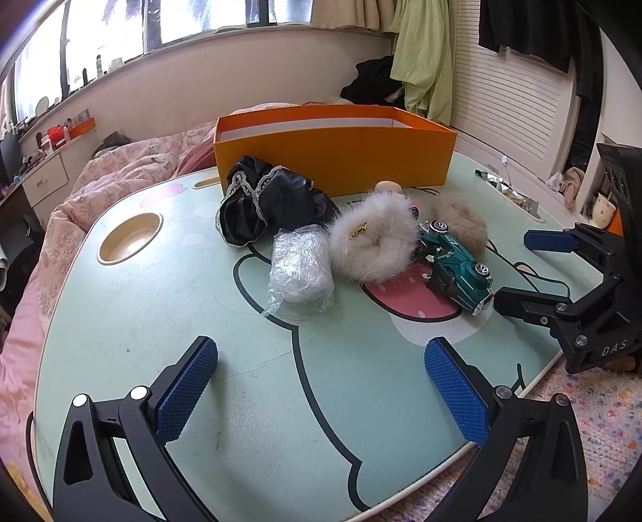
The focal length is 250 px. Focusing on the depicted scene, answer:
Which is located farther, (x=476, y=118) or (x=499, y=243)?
(x=476, y=118)

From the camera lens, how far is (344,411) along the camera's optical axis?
9.3 centimetres

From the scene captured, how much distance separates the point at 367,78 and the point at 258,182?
51.47 inches

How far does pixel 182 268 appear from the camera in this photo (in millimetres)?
154

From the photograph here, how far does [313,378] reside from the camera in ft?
0.341

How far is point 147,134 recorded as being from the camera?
985 millimetres

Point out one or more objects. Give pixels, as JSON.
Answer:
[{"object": "pink floral quilt", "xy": [100, 176]}]

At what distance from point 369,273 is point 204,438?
0.380 feet

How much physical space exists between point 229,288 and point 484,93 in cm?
116.3

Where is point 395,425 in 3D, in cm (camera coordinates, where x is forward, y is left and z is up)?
(8.7, -3.2, -6.7)

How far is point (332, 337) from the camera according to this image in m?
0.120

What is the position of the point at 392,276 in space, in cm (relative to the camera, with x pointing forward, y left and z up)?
(13.3, -4.0, -0.4)

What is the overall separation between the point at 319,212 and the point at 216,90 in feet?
4.502

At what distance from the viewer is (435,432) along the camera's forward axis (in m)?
0.083

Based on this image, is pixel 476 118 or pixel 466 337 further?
pixel 476 118

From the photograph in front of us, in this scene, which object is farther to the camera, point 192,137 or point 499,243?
point 192,137

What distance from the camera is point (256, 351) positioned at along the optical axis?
11.3cm

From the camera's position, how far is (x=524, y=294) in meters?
0.105
